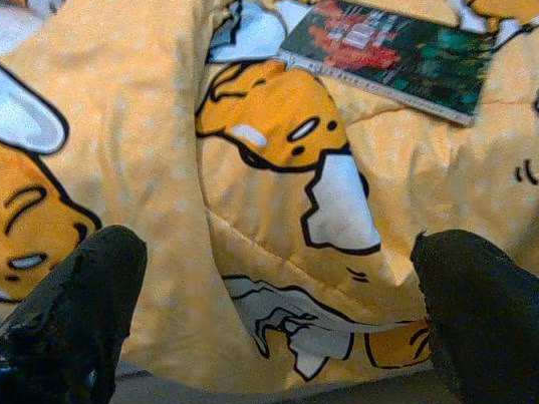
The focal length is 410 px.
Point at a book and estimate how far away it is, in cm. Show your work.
Position in the image: (423, 63)
Edges: (293, 29), (482, 82)
Apparent size = √((482 − 293)² + (82 − 29)²) = 196 px
True size ≈ 19.7 cm
Distance from the camera = focal length × true size / apparent size = 410 × 19.7 / 196 = 41.2 cm
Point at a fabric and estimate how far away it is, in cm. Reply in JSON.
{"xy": [280, 206], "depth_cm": 35.3}
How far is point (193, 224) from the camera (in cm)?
35.2
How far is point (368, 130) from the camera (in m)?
0.377
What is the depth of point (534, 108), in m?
0.386
